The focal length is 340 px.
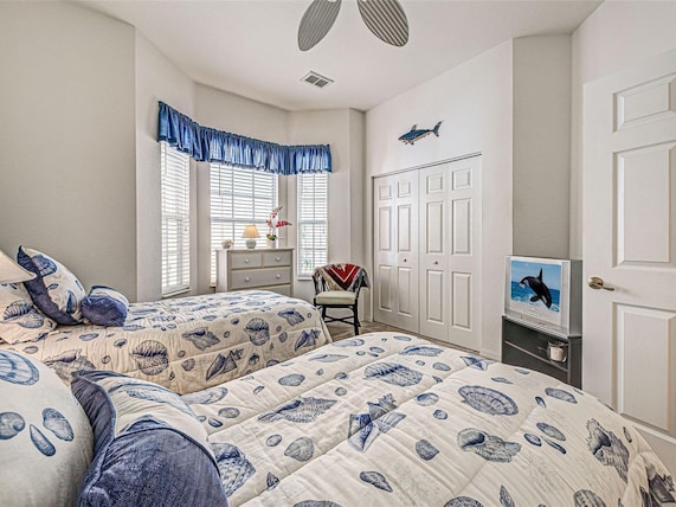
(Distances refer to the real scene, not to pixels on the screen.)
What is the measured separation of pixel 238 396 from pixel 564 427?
0.96m

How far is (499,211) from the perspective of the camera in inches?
123

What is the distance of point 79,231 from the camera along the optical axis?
2597 millimetres

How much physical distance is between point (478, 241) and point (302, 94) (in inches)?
106

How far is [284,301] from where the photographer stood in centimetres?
266

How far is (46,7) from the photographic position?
8.05 feet

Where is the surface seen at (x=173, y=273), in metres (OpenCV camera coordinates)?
(-1.71, 0.20, 3.50)

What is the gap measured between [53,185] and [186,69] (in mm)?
1840

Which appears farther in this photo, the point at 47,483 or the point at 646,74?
the point at 646,74

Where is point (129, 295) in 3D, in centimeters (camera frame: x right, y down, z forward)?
(-175, 35, 283)

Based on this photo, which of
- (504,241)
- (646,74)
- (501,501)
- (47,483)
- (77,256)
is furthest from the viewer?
(504,241)

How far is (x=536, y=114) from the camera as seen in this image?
2.91 meters

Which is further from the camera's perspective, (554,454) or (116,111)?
(116,111)

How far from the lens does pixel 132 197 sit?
2.85 m

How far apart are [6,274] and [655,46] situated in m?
3.45

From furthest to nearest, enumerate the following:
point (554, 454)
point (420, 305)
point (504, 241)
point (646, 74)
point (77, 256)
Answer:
point (420, 305) → point (504, 241) → point (77, 256) → point (646, 74) → point (554, 454)

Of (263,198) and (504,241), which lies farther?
(263,198)

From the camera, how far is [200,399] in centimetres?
108

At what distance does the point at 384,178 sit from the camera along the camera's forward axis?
4.47 metres

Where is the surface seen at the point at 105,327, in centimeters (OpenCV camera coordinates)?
(-131, 42, 190)

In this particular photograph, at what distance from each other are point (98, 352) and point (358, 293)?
2814 mm

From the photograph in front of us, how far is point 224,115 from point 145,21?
137cm

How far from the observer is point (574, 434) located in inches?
34.8
